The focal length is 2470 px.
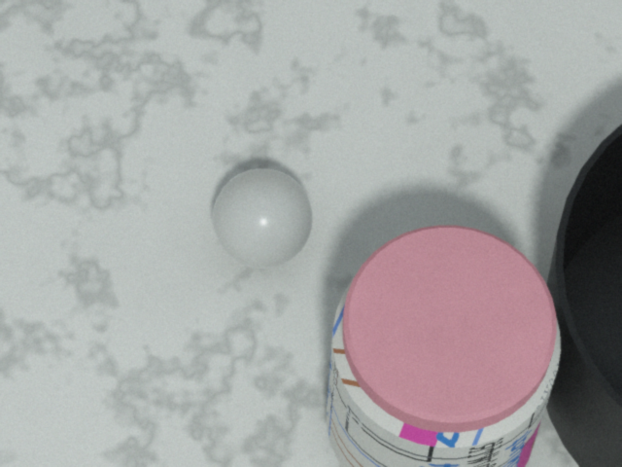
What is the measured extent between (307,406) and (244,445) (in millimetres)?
32

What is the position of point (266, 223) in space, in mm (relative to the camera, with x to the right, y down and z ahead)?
(-19, -4, 1035)

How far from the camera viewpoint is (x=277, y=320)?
1.060m

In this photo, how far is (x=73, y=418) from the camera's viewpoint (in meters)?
1.040

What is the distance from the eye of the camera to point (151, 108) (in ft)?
3.614

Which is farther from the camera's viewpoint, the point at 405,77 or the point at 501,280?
the point at 405,77

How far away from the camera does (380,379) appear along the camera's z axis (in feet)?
3.055

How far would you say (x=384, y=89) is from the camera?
110.8 cm

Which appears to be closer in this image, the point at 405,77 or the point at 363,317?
the point at 363,317

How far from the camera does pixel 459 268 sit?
0.951m

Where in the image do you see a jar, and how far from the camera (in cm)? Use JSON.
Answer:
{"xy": [441, 354], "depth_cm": 93.6}

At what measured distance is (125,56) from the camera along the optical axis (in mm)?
1112

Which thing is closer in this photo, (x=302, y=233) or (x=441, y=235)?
(x=441, y=235)

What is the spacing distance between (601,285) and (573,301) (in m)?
0.014

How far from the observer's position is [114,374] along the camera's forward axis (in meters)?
1.048

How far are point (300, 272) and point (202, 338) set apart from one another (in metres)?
0.052

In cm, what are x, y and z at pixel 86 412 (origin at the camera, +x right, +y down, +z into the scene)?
(-9.4, 7.5, 104.1)

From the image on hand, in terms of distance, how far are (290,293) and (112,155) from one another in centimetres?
10.3
